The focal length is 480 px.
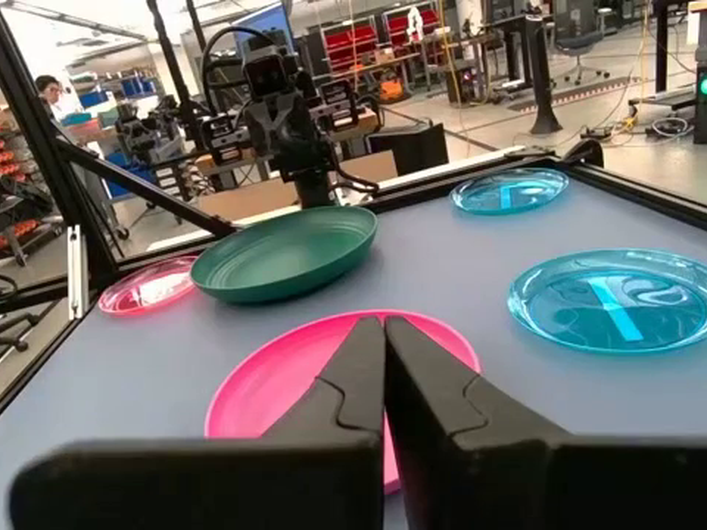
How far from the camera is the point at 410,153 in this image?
2671 millimetres

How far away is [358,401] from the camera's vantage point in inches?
2.64

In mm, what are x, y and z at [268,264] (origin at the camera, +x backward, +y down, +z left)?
(-654, -1, 117)

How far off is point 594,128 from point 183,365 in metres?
4.201

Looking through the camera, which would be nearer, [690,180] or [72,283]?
[72,283]

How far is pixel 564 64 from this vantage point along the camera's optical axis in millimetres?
4933

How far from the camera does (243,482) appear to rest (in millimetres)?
34

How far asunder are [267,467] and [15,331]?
3.306 m

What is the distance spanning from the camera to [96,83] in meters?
3.816

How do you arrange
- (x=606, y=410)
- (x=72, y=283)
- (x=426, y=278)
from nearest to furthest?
1. (x=606, y=410)
2. (x=426, y=278)
3. (x=72, y=283)

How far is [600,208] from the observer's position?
1.915 feet

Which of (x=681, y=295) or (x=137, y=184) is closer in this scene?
(x=681, y=295)

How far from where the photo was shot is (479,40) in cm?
432.8

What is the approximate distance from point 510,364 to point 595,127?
4.168m

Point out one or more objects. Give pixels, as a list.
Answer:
- pink plate (302, 384)

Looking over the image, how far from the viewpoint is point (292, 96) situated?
1.797 feet

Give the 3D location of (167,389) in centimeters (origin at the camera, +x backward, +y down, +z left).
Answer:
(-43.2, 11.5, 17.2)
